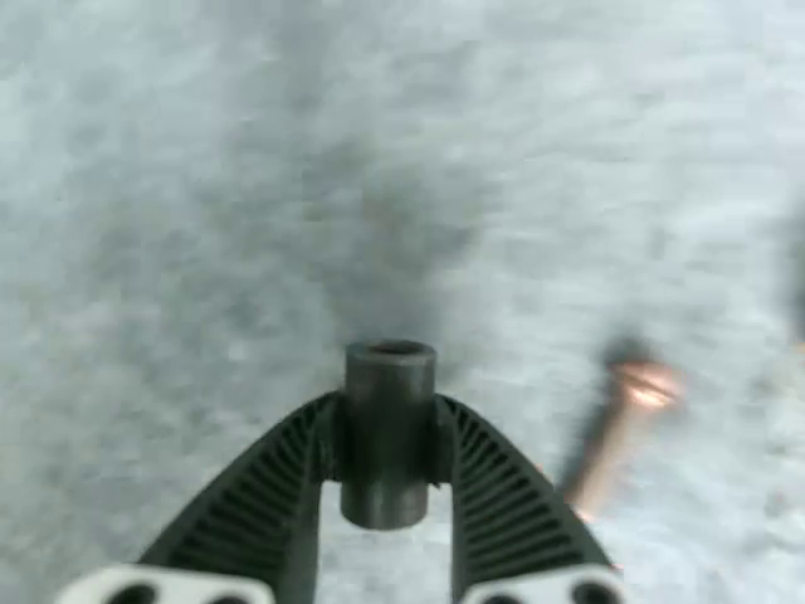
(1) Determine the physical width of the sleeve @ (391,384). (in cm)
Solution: 1.8 cm
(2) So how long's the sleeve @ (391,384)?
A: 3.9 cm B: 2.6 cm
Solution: A: 3.9 cm
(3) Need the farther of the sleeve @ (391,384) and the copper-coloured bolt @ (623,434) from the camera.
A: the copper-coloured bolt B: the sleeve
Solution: A: the copper-coloured bolt
